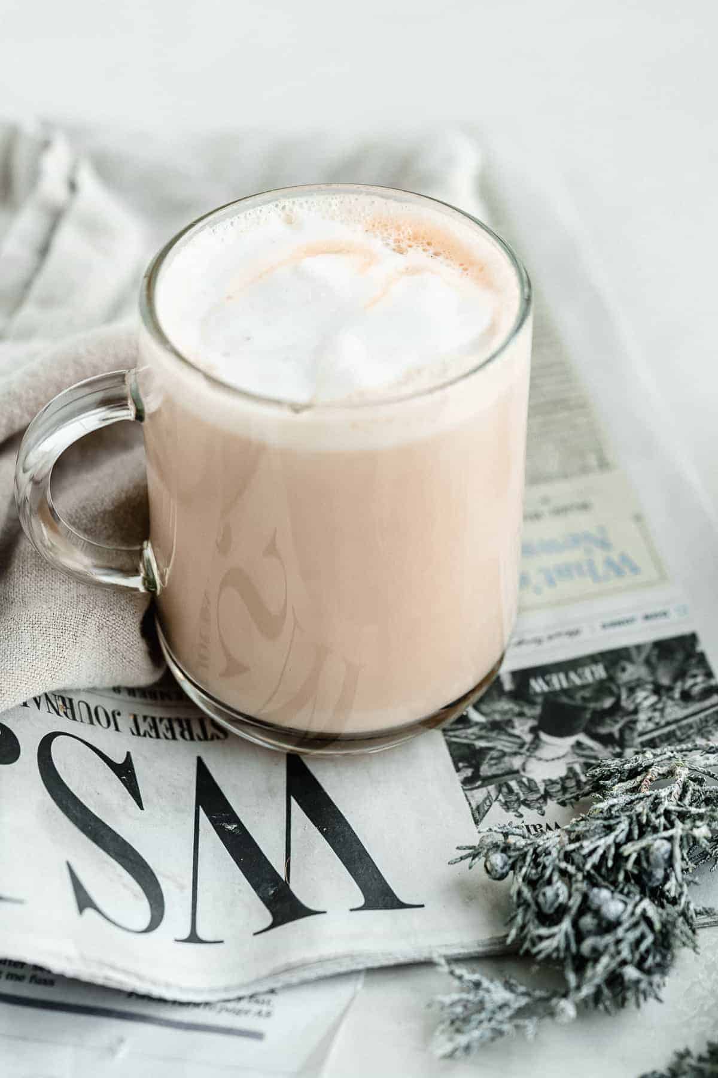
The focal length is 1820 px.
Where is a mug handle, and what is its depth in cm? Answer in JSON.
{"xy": [39, 472], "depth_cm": 39.7}
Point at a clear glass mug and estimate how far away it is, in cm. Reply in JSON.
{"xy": [313, 525], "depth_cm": 37.0}
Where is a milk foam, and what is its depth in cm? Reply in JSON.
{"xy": [335, 297], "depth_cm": 37.7}
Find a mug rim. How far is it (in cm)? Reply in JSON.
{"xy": [340, 403], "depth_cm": 35.4}
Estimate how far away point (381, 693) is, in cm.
40.1
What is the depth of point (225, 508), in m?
0.376
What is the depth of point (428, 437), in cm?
36.1
